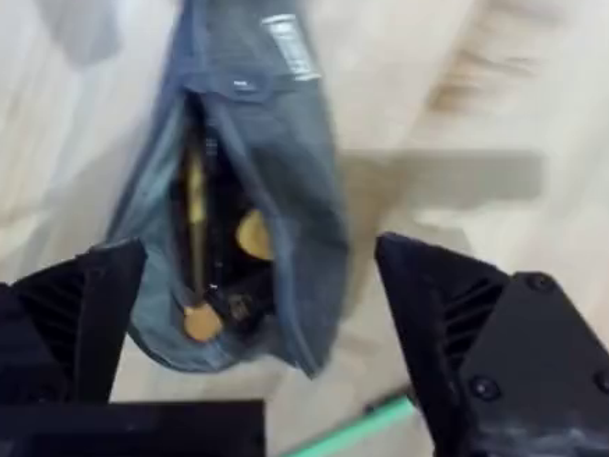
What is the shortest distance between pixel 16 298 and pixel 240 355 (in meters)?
0.160

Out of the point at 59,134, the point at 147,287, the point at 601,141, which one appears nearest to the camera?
the point at 147,287

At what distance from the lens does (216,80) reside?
0.732ft

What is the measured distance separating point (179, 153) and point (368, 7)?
0.479 feet

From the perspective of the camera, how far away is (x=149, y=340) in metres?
0.275

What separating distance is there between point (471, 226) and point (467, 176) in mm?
31

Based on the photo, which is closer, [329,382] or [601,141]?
[601,141]

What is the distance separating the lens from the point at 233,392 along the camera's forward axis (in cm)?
35.3

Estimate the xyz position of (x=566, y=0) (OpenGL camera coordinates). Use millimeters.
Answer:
(143, 125, -290)

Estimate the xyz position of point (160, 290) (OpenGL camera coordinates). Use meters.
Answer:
(-0.082, -0.035, -0.285)

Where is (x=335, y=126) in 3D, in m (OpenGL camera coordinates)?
(0.018, 0.063, -0.315)

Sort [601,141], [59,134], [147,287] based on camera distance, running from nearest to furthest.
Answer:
[147,287] → [601,141] → [59,134]

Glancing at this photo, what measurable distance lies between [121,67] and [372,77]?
16.1 cm

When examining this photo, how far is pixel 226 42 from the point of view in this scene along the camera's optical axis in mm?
231

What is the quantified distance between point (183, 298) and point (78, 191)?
4.75 inches

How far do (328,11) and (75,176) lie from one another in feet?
0.650

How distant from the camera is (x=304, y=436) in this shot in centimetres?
35.4

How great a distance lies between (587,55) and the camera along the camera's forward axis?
294 mm

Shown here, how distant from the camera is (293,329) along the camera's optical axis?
26.1cm

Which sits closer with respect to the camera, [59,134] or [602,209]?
[602,209]

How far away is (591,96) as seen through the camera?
29.8cm

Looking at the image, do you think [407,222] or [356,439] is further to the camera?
[356,439]

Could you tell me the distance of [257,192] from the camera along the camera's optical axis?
9.52 inches
